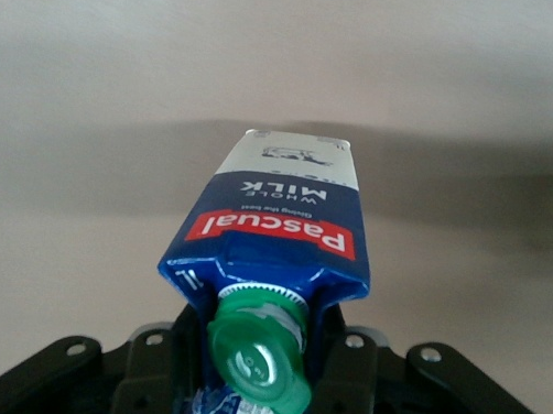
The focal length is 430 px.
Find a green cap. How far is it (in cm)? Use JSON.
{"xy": [257, 328], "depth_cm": 12.4}
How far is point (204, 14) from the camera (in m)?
0.349
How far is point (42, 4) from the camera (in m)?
0.350
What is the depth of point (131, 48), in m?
0.358
